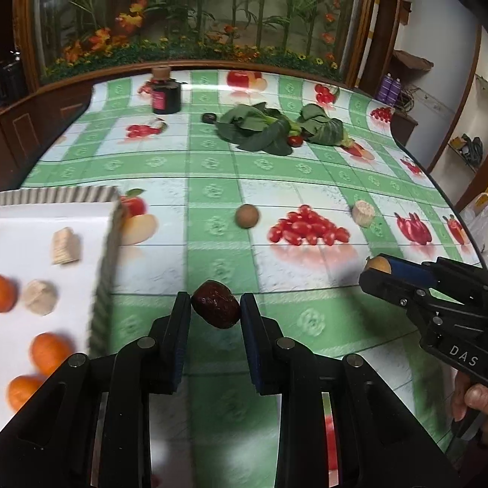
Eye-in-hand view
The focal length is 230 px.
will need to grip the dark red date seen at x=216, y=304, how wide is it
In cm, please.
About 2.7 centimetres.
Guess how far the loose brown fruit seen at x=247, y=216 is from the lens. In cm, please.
About 20.1 centimetres.
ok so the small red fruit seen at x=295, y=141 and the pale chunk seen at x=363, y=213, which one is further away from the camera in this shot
The small red fruit.
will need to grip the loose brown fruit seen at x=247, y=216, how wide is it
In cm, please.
About 2.3 centimetres.
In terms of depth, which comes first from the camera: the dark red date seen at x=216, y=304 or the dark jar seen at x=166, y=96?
The dark red date.
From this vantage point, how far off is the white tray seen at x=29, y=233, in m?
About 0.181 metres.
